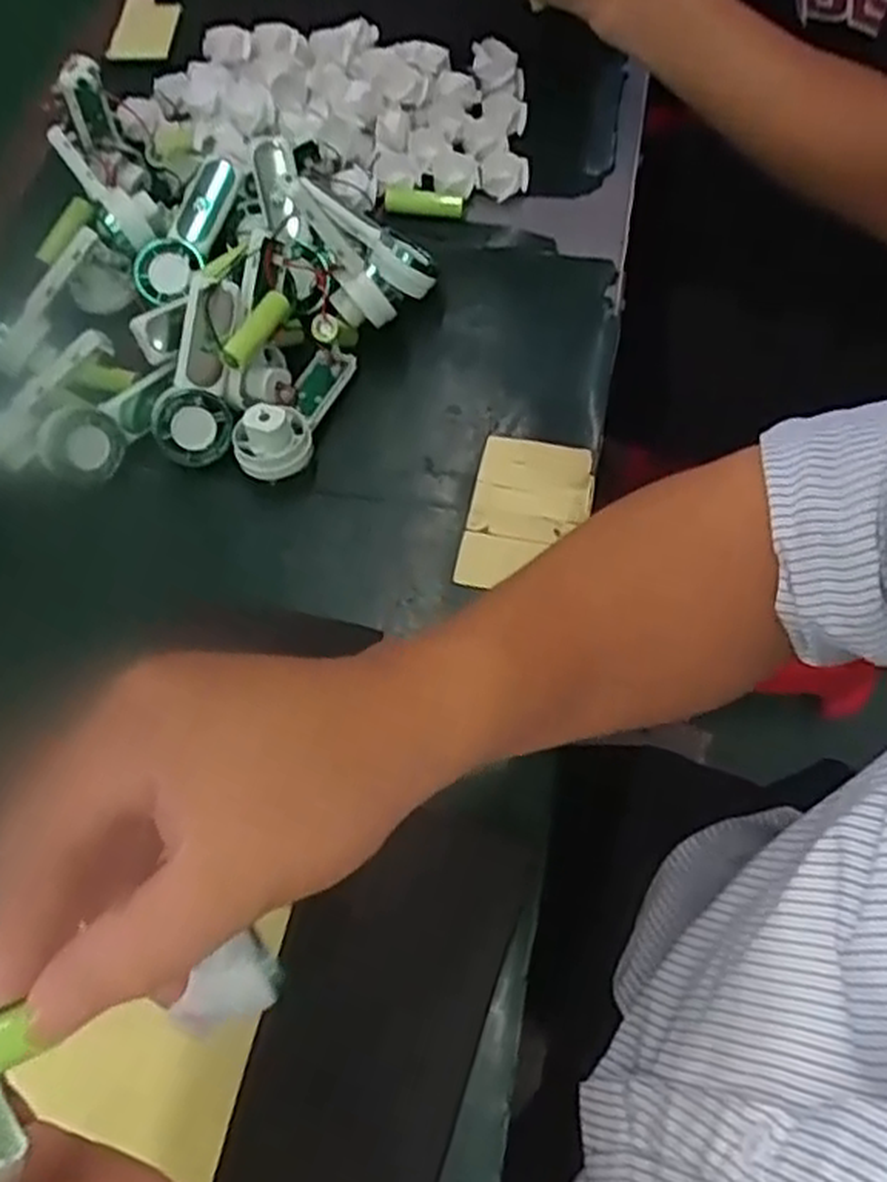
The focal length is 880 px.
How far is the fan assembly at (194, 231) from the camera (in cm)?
49.5
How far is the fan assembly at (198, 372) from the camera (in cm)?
45.1
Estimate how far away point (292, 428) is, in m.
0.452
